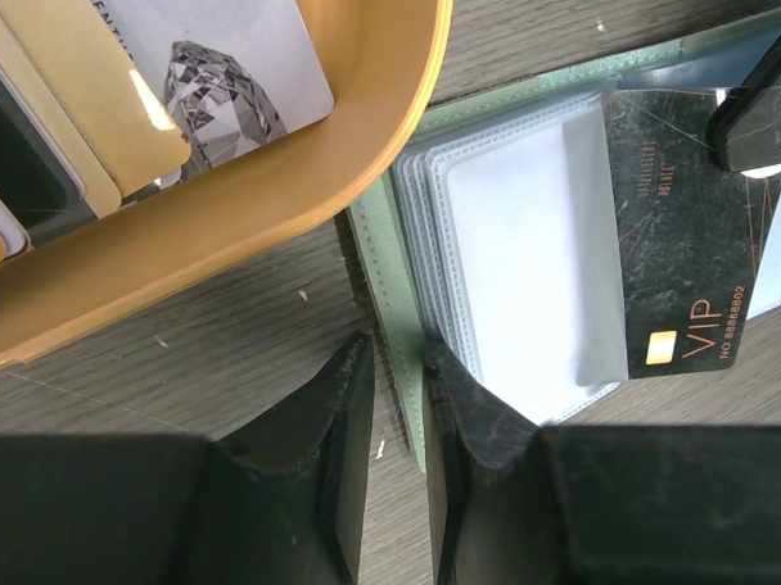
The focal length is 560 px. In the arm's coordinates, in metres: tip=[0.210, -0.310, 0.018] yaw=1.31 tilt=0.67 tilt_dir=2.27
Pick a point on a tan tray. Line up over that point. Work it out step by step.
Tan tray: at (141, 254)
Spot straight below the gripper: (393, 345)
Gap right in the image ≈ -0.057 m
Gap up in the image ≈ 0.041 m
Image right, in the arm's axes = (cos(yaw), sin(yaw)) = (cos(1.31), sin(1.31)) = (0.258, 0.966)
Image up, in the arm's axes = (-sin(yaw), cos(yaw)) = (-0.966, 0.258)
Move = gap right × image right + gap up × image up = -0.057 × (0.258, 0.966) + 0.041 × (-0.966, 0.258) = (-0.054, -0.044) m
Target = tip + move = (0.210, -0.310) + (-0.054, -0.044) = (0.156, -0.354) m
Length of the move = √((-0.054)² + (-0.044)²) = 0.070 m
Lined up before the move (within 0.02 m)? 0.070 ≥ 0.02, so no
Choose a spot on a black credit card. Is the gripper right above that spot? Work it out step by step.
Black credit card: at (694, 209)
Spot straight below the gripper: (393, 345)
Gap right in the image ≈ 0.079 m
Gap up in the image ≈ 0.035 m
Image right, in the arm's axes = (cos(yaw), sin(yaw)) = (cos(1.31), sin(1.31)) = (0.258, 0.966)
Image up, in the arm's axes = (-sin(yaw), cos(yaw)) = (-0.966, 0.258)
Move = gap right × image right + gap up × image up = 0.079 × (0.258, 0.966) + 0.035 × (-0.966, 0.258) = (-0.013, 0.085) m
Target = tip + move = (0.210, -0.310) + (-0.013, 0.085) = (0.197, -0.225) m
Length of the move = √((-0.013)² + 0.085²) = 0.086 m
Lined up (within 0.02 m)? 0.086 ≥ 0.02, so no
